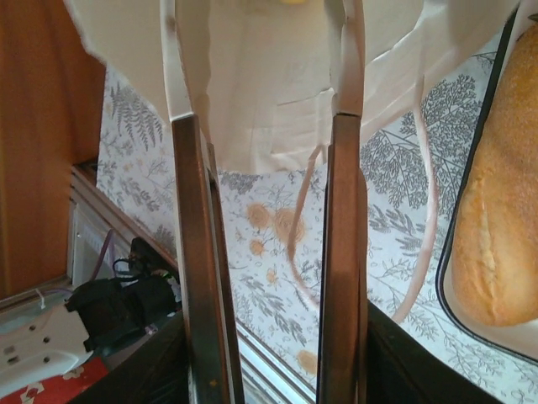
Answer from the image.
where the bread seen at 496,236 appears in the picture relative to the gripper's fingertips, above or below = above
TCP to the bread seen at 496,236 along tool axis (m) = 0.09
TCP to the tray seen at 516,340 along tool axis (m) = 0.09
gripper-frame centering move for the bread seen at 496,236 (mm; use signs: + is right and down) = [131, 31]
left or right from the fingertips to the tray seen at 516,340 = right
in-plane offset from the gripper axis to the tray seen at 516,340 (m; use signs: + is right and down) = [0.17, 0.12]
